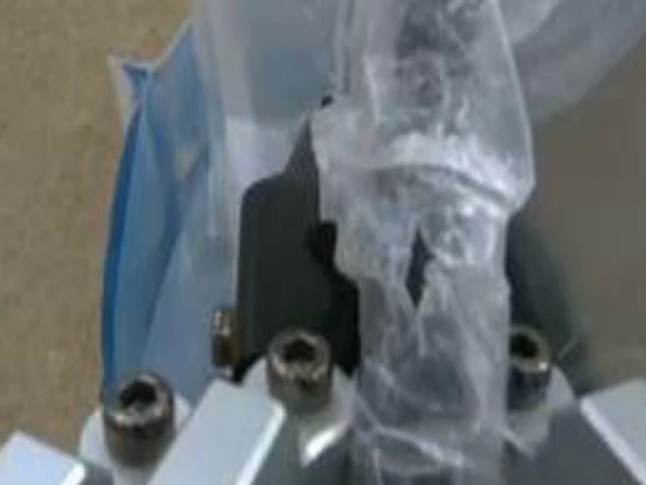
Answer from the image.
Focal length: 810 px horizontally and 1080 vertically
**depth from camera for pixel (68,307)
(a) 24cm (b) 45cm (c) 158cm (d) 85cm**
b

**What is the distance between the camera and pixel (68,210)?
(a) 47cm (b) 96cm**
a

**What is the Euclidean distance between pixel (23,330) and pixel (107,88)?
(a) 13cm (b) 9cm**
a

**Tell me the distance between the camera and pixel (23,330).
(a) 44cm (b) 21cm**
a

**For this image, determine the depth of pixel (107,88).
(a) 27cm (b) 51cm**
b

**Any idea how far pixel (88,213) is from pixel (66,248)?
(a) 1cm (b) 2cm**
b

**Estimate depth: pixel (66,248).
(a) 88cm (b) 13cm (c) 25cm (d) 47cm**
d

